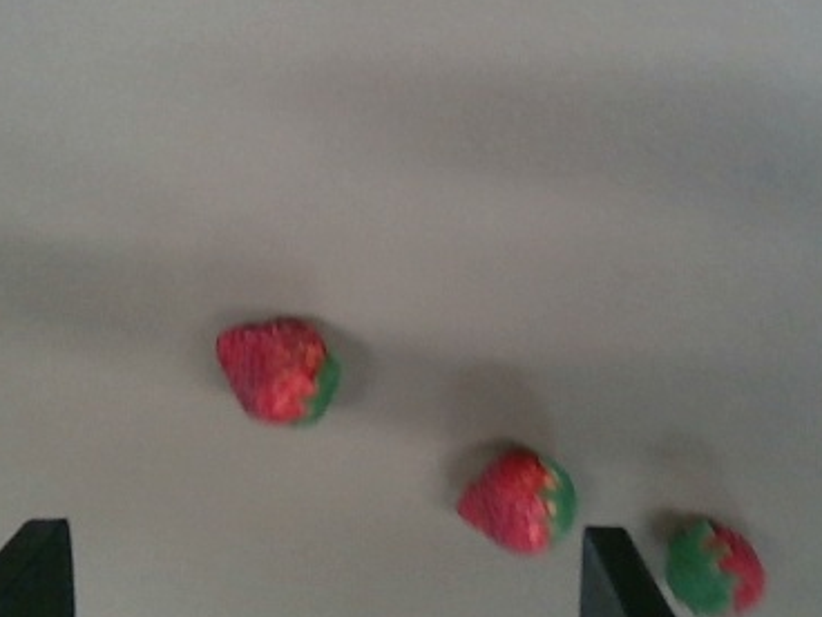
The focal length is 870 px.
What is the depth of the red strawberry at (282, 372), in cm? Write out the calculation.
Physical size: about 3.3 cm
Edge pixels: (259, 325), (308, 423)
Apparent size = sqrt((308 - 259)^2 + (423 - 325)^2) = 110 px
Distance from the camera = focal length * physical size / apparent size = 870 * 3.3 / 110 = 26.1 cm
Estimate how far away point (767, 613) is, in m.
0.31
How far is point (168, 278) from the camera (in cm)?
27.0
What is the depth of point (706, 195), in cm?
26.4
